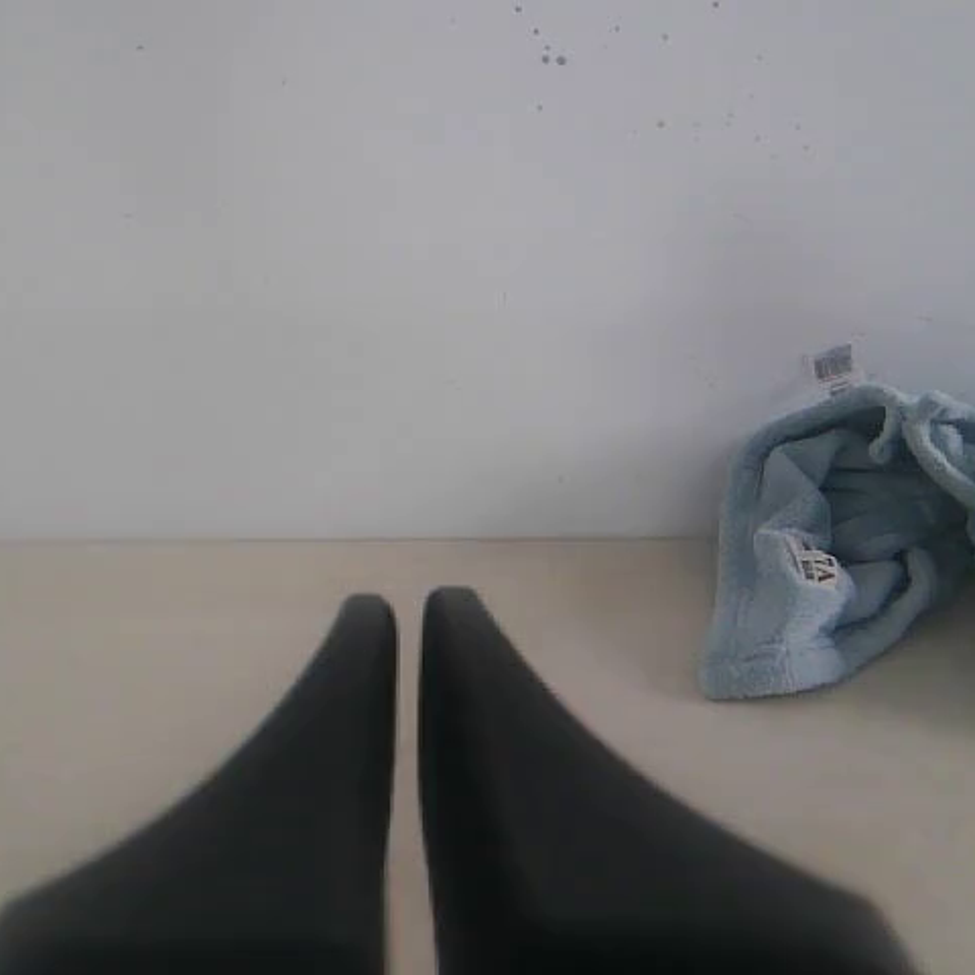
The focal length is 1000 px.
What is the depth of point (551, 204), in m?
0.62
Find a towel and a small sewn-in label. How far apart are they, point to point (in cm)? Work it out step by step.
Towel: pixel (870, 496), depth ≈ 57.5 cm
Small sewn-in label: pixel (815, 563), depth ≈ 52.2 cm
Gap in the image plane ≈ 6.2 cm
Depth gap = 57.5 − 52.2 = 5.3 cm
Distance = √(gap in the image plane² + depth gap²) = √(6.2² + 5.3²) = 8.2 cm
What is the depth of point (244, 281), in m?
0.65
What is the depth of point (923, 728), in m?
0.49
